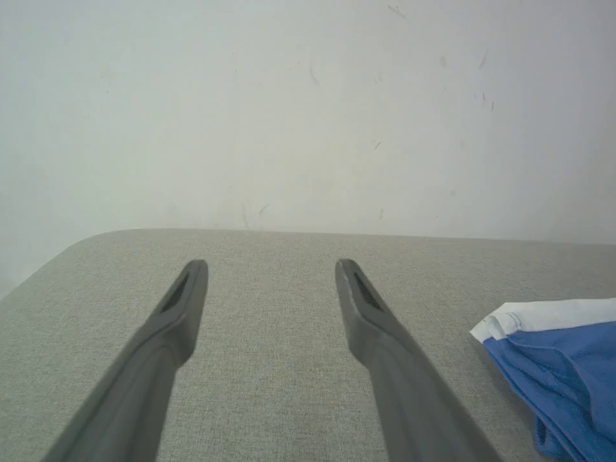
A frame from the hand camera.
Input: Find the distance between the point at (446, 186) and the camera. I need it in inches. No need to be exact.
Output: 24 inches
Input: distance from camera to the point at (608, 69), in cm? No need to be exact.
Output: 53 centimeters
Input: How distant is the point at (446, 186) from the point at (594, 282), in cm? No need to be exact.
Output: 28 centimeters
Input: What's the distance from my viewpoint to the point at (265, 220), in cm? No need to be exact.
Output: 64 centimeters
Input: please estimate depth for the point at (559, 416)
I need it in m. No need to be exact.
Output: 0.19 meters
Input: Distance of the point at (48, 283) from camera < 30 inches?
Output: yes
